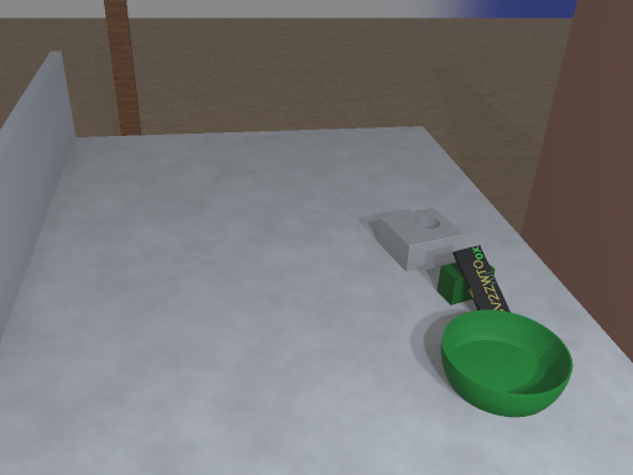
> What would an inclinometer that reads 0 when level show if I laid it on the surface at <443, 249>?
90°
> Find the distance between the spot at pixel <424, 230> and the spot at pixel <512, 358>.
24.9 cm
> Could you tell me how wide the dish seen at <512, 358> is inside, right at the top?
14.4 cm
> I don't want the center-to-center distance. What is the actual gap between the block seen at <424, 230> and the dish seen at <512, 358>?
16.0 cm
